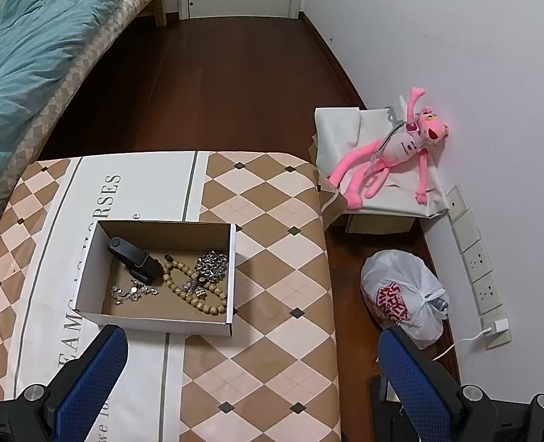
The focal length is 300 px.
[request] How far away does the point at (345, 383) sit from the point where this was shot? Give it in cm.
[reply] 71.2
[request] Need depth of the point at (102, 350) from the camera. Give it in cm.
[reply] 8.3
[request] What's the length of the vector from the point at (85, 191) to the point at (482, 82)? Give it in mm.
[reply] 901
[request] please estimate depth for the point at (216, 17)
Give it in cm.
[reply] 198.9
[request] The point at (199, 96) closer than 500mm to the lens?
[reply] No
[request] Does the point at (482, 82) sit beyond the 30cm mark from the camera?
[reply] Yes
